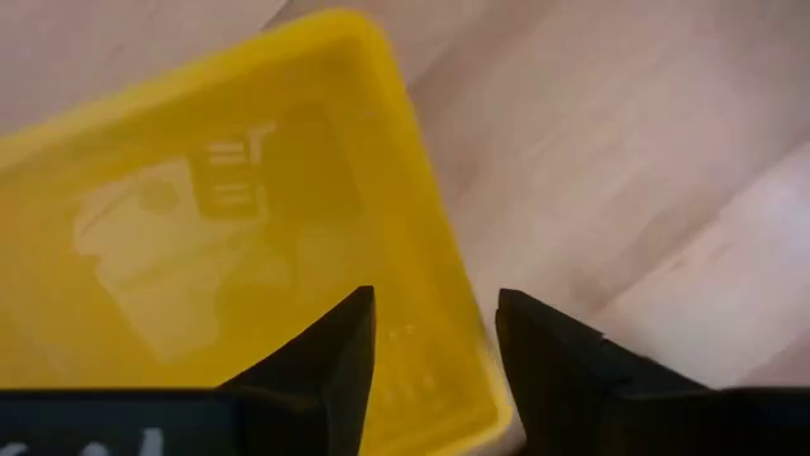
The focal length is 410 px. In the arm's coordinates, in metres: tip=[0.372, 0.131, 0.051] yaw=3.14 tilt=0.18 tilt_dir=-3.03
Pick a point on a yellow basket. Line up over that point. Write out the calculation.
Yellow basket: pixel (220, 196)
Where the gripper would land: (409, 239)
Error right in the image ≈ -0.064 m
Error up in the image ≈ 0.019 m
Image right, in the arm's axes = (cos(yaw), sin(yaw)) = (cos(3.14), sin(3.14)) = (-1.000, 0.002)
Image up, in the arm's axes = (-sin(yaw), cos(yaw)) = (-0.002, -1.000)
Move = error right × image right + error up × image up = -0.064 × (-1.000, 0.002) + 0.019 × (-0.002, -1.000) = (0.064, -0.019) m
Target = tip + move = (0.372, 0.131) + (0.064, -0.019) = (0.436, 0.112) m
Distance to move = √(0.064² + (-0.019)²) = 0.067 m
Lined up before the move (within 0.02 m)? 0.067 ≥ 0.02, so no
